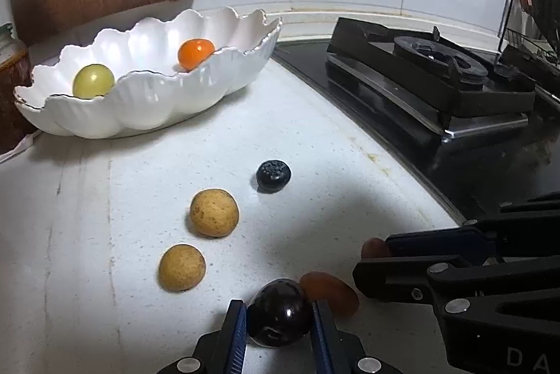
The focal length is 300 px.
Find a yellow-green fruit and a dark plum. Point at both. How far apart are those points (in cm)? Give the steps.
Yellow-green fruit: pixel (94, 80), depth ≈ 22.6 cm
Dark plum: pixel (280, 315), depth ≈ 10.9 cm
Gap in the image plane ≈ 25.1 cm
Depth gap = 22.6 - 10.9 = 11.7 cm
Distance = √(gap in the image plane² + depth gap²) = √(25.1² + 11.7²) = 27.7 cm
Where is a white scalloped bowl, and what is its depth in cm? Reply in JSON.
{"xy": [151, 95], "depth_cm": 17.5}
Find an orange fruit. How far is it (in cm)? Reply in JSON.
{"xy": [195, 51], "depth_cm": 28.5}
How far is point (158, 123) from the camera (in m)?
0.21
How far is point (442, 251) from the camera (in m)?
0.12
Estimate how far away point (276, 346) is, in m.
0.12
